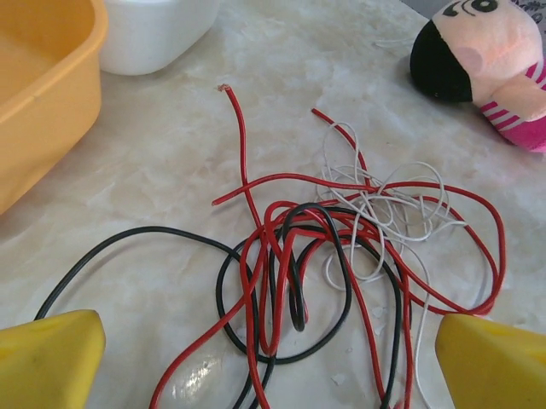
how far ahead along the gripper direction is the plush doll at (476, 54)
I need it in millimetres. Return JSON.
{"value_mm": 241}
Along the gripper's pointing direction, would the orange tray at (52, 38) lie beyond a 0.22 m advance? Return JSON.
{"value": false}
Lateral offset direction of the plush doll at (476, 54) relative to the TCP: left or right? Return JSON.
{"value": "right"}
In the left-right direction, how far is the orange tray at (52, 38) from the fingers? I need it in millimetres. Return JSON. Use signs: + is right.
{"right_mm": -133}
